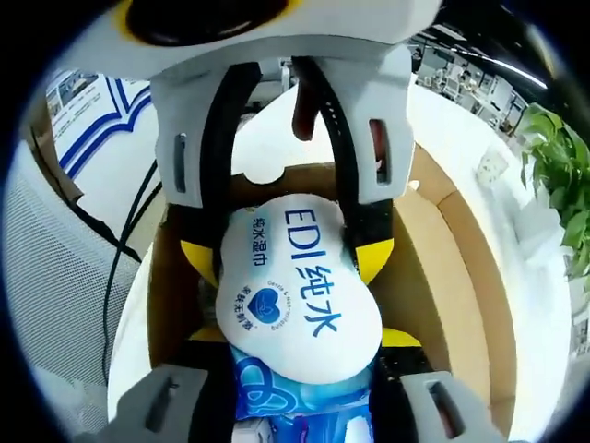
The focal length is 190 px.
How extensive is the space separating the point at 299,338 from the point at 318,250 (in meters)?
0.04

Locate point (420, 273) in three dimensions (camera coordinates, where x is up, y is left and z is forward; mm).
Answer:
(-21, -67, 97)

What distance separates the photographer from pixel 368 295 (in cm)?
8.4

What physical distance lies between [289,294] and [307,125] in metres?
0.09

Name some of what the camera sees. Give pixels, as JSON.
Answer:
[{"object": "green plant", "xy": [553, 175]}, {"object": "open brown shoe box", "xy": [433, 268]}, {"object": "white mesh chair", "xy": [55, 277]}]

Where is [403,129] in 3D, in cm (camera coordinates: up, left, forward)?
(3.8, -3.5, 5.5)

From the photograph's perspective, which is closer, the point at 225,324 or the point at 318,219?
the point at 225,324

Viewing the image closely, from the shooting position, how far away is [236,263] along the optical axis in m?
0.09

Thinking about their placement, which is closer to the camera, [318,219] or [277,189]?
[318,219]

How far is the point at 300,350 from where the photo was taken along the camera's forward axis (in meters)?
0.07

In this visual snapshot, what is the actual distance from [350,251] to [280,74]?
191.1cm

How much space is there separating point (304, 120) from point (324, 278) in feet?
0.27

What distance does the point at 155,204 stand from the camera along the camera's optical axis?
129.6cm

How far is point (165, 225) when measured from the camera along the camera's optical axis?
111 millimetres

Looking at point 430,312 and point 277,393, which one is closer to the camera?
point 277,393

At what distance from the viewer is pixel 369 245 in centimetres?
8.8

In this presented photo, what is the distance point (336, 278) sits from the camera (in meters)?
0.09

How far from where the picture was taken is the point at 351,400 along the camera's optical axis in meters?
0.06
